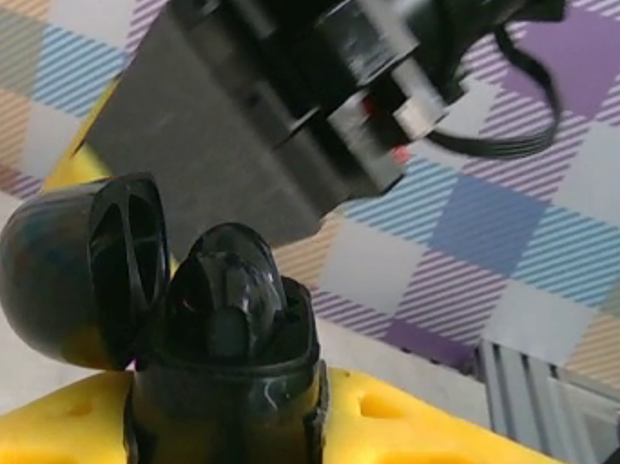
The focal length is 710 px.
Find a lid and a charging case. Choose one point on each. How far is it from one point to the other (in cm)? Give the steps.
Lid: at (86, 265), depth ≈ 7.1 cm
Charging case: at (223, 421), depth ≈ 6.7 cm
Gap across the image ≈ 2.0 cm
Depth gap = 7.1 - 6.7 = 0.4 cm
Distance = √(gap across the image² + depth gap²) = √(2.0² + 0.4²) = 2.0 cm
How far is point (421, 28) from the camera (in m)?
0.19
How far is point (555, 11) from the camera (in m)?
0.24
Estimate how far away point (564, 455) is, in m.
0.60
